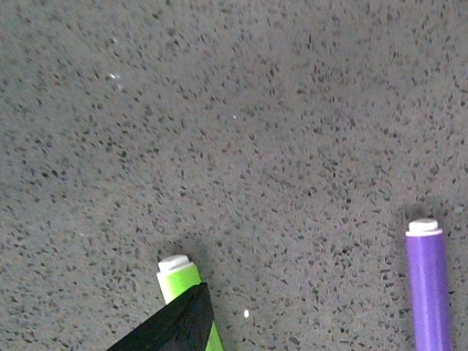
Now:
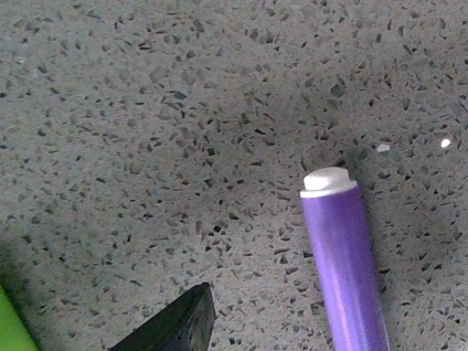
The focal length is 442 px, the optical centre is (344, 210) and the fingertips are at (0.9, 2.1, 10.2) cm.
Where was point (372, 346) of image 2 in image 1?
[443, 339]
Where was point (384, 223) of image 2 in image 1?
[454, 259]
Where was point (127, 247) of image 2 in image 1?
[283, 257]
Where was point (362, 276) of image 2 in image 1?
[442, 289]
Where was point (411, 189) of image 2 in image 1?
out of view
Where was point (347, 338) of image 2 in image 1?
[426, 331]
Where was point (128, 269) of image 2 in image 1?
[281, 272]
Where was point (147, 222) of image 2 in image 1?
[299, 241]
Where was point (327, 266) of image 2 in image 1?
[419, 281]
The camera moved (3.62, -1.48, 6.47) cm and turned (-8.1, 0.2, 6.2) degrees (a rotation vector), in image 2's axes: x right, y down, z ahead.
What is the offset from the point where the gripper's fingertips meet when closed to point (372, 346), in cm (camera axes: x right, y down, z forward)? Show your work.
Match in image 1: (443, 339)
Lens distortion: small
Without the rotation = (443, 339) rotated by (8.1, -0.2, -6.2) degrees = (448, 263)
Disparity in y = 263 - 346 = -83 px
Pixels from centre = 263 - 210 = 53 px
Depth = (focal length * move down - pixels from centre * move ahead) / disparity = (442 * (-1.48) - 53 * 6.47) / (-83) = (-654.16 - 342.91) / (-83) = -997.07 / (-83) = 12.0 cm
Right of the camera = (x - centre x) * depth / focal length = (372 - 344) * 12.0 / 442 = 0.8 cm
Down from the camera = (y - centre y) * depth / focal length = (346 - 210) * 12.0 / 442 = 3.7 cm
From the fingertips = (right, down, depth) - fingertips = (0.8, 3.7, 12.0) - (0.9, 2.1, 10.2) = (-0.1, 1.6, 1.8) cm
Would closing now pinch that exact spot? no
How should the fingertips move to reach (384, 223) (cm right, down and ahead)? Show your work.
Match in image 1: (454, 259)
Lens distortion: small
Without the rotation = (454, 259) rotated by (8.1, -0.2, -6.2) degrees = (453, 184)
Disparity in x = 453 - 384 = 69 px
Pixels from centre = 453 - 344 = 109 px
Depth = (focal length * move right - pixels from centre * move ahead) / disparity = (442 * 3.62 - 109 * 6.47) / 69 = (1600.04 - 705.23) / 69 = 894.81 / 69 = 13.0 cm
Right of the camera = (x - centre x) * depth / focal length = (384 - 344) * 13.0 / 442 = 1.2 cm
Down from the camera = (y - centre y) * depth / focal length = (223 - 210) * 13.0 / 442 = 0.4 cm
From the fingertips = (right, down, depth) - fingertips = (1.2, 0.4, 13.0) - (0.9, 2.1, 10.2) = (0.3, -1.7, 2.8) cm
Would closing now pinch that exact spot? no
